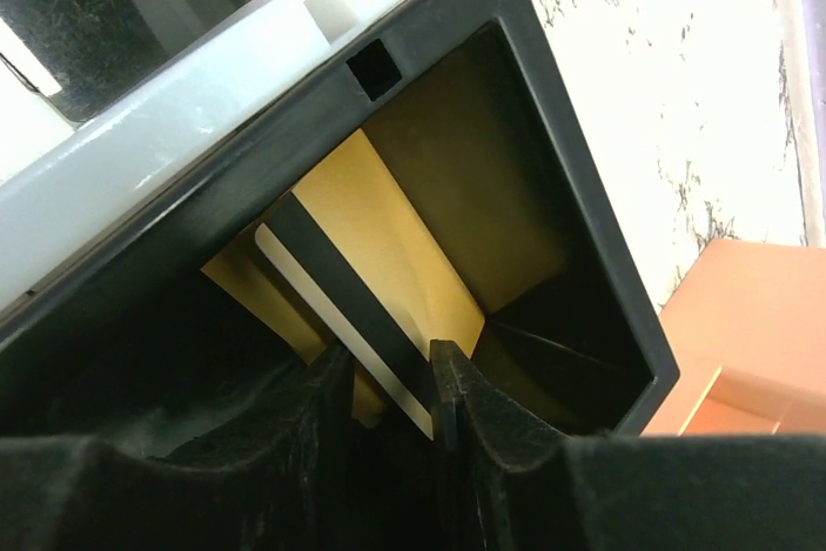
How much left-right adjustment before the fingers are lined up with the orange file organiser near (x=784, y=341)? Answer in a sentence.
Laterally, the orange file organiser near (x=784, y=341) lies away from the gripper tips by 170mm to the right.
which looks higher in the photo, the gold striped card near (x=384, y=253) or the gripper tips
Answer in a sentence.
The gold striped card near (x=384, y=253) is higher in the photo.
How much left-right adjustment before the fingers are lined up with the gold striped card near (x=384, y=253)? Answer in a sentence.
Laterally, the gold striped card near (x=384, y=253) lies away from the gripper tips by 3mm to the left.
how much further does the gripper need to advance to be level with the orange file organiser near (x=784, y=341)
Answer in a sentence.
Only counting the approach direction, the orange file organiser near (x=784, y=341) is forward of the fingertip plane by 40mm.
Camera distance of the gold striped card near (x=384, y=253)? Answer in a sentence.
The gold striped card near (x=384, y=253) has a depth from the camera of 160mm.
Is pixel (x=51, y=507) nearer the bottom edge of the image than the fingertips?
Yes.
